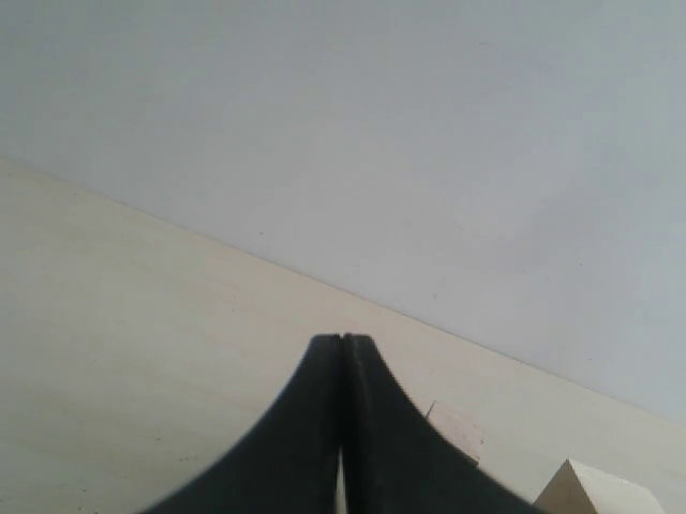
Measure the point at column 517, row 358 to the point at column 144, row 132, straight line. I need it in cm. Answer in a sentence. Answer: The vector from the point at column 517, row 358 to the point at column 144, row 132 has a length of 58.1cm.
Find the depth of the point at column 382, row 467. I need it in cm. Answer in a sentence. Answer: The camera is separated from the point at column 382, row 467 by 6.8cm.
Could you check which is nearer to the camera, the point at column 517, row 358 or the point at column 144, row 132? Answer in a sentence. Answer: In this photo, of the point at column 517, row 358 and the point at column 144, row 132, the one closer to the camera is the point at column 144, row 132.
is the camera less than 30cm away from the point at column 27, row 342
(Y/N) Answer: N
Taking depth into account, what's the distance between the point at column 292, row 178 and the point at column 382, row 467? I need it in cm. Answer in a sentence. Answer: Going straight from the point at column 292, row 178 to the point at column 382, row 467 covers 59.7cm.
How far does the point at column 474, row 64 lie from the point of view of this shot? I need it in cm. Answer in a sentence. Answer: The camera's distance to the point at column 474, row 64 comes out to 60.0cm.
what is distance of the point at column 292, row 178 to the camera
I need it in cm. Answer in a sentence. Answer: The scene depth at the point at column 292, row 178 is 65.4cm.
